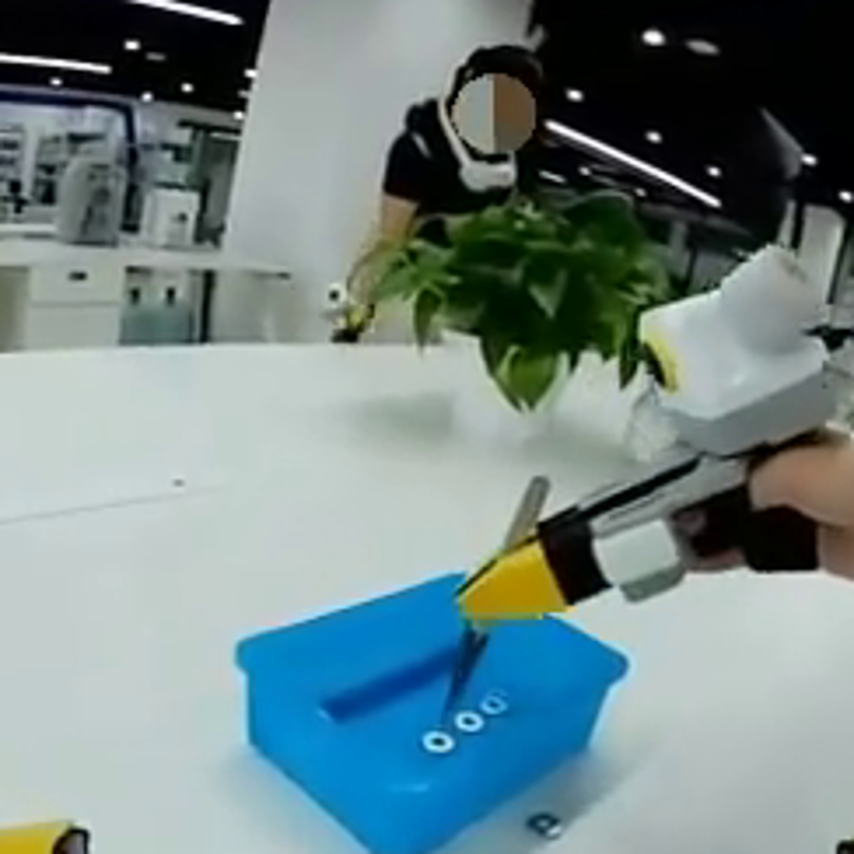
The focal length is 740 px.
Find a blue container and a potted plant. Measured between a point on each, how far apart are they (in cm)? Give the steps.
Blue container: at (341, 687), depth ≈ 36.9 cm
Potted plant: at (551, 285), depth ≈ 79.0 cm
Offset across the image ≈ 36.0 cm
Depth offset = 79.0 - 36.9 = 42.1 cm
Distance = √(offset across the image² + depth offset²) = √(36.0² + 42.1²) = 55.4 cm
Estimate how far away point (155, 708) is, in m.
0.339
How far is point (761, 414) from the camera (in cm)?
27.4
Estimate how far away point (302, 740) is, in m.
0.294
